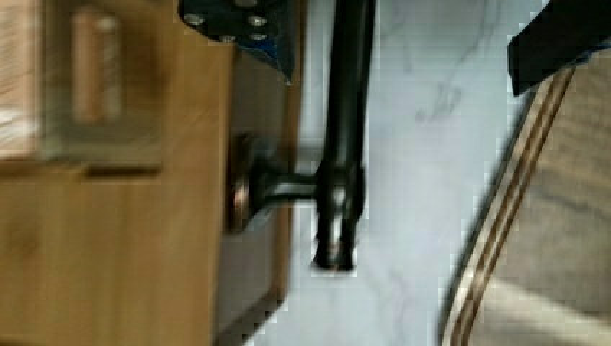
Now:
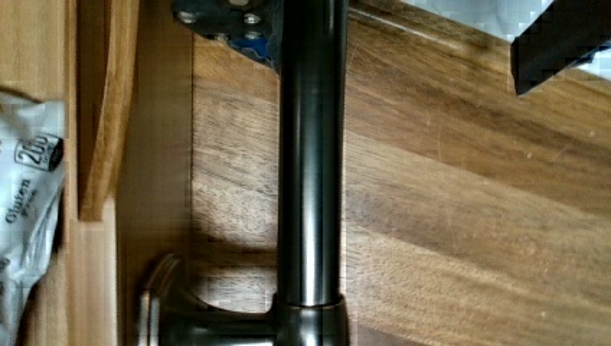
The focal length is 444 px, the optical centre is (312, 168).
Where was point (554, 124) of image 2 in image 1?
out of view
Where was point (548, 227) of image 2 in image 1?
out of view
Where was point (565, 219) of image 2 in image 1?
out of view
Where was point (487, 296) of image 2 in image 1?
out of view
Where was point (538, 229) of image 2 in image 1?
out of view
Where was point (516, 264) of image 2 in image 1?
out of view
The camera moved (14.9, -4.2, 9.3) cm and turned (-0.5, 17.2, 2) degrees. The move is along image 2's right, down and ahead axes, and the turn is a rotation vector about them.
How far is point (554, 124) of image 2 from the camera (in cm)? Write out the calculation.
Match in image 1: out of view, so can't triangulate
Depth ≈ 21.9 cm
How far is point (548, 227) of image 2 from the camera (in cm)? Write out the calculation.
Match in image 1: out of view, so can't triangulate
Depth ≈ 22.0 cm
